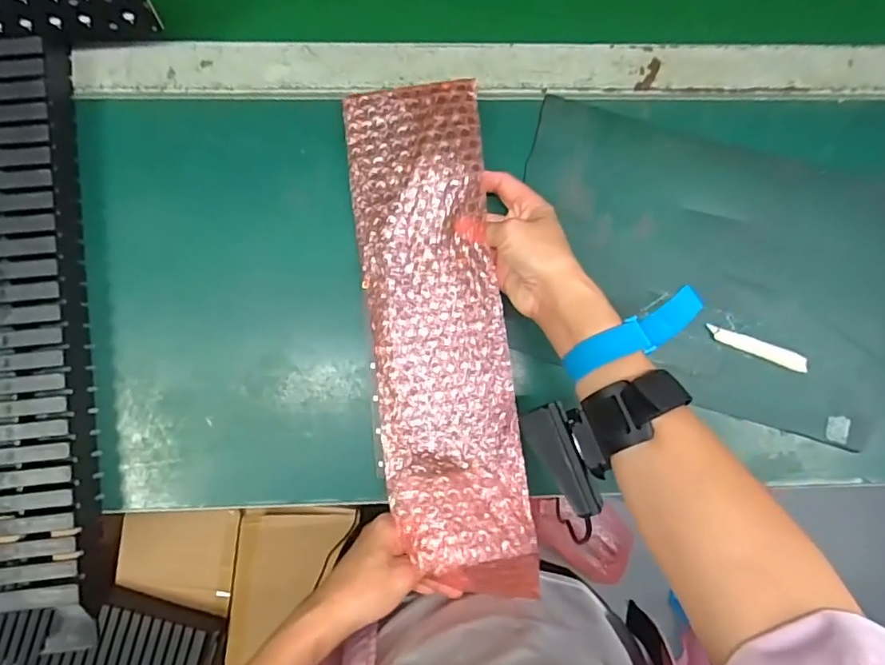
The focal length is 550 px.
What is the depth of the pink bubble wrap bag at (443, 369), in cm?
38.6
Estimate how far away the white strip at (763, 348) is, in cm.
41.5
